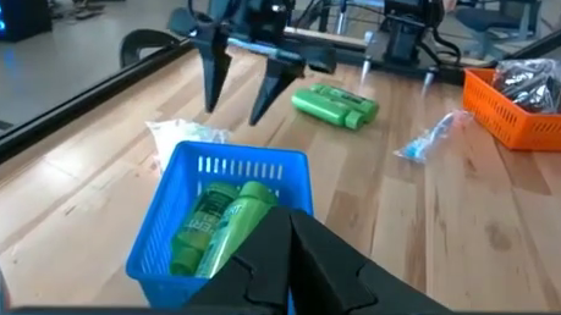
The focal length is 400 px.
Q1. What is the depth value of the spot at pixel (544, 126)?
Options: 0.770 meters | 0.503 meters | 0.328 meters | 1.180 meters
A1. 0.503 meters

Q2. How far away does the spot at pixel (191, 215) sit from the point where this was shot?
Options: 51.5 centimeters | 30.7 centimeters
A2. 30.7 centimeters

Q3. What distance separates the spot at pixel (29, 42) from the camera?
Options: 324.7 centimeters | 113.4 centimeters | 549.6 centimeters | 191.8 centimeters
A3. 324.7 centimeters

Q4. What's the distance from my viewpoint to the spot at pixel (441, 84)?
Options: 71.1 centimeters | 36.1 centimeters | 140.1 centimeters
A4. 71.1 centimeters

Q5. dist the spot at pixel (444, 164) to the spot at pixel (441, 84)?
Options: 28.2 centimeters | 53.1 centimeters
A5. 28.2 centimeters

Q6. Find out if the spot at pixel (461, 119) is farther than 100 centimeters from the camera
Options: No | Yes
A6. No

